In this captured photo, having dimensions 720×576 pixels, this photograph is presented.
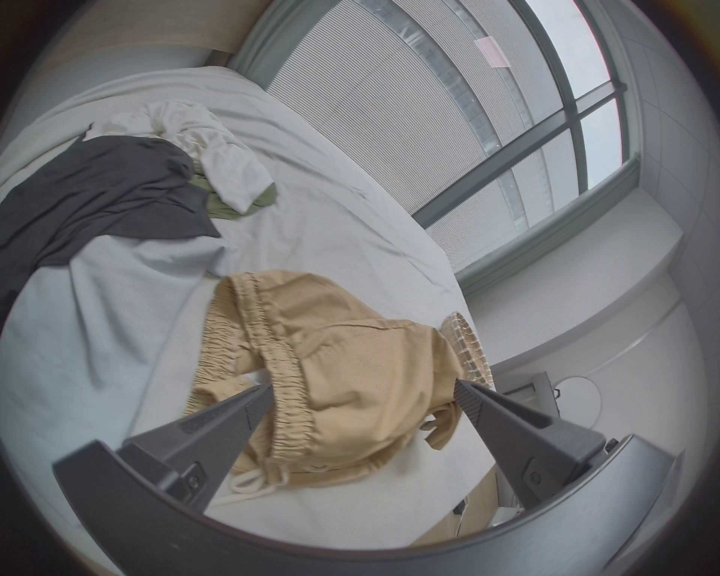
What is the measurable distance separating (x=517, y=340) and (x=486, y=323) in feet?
1.123

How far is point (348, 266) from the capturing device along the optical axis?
1.354ft

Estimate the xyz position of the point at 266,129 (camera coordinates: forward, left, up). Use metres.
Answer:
(0.447, 0.278, 0.479)

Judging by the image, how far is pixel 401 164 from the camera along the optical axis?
1123 mm

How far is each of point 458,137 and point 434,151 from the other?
19.2 cm

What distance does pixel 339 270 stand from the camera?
0.384m

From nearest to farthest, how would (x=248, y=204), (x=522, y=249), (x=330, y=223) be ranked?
(x=248, y=204)
(x=330, y=223)
(x=522, y=249)

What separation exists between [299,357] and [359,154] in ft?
4.160

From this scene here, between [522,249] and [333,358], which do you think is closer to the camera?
[333,358]

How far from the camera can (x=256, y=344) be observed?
19.2 cm

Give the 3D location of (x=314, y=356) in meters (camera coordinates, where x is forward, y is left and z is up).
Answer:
(0.179, 0.042, -0.066)

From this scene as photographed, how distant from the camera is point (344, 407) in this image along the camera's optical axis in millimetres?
152

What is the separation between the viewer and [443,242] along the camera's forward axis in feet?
4.944

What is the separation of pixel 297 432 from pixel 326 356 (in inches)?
2.95

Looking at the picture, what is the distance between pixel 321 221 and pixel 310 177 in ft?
0.585

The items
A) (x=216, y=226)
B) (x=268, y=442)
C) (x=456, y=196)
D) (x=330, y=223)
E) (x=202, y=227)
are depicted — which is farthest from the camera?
(x=456, y=196)

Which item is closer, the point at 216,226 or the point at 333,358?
the point at 333,358

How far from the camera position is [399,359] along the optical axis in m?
0.234

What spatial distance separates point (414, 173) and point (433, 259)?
24.98 inches

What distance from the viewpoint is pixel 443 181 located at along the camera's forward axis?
48.16 inches

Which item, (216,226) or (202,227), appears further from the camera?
(216,226)

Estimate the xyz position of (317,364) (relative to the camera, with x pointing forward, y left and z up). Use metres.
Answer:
(0.172, 0.039, -0.072)

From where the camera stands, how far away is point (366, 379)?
18.0 cm
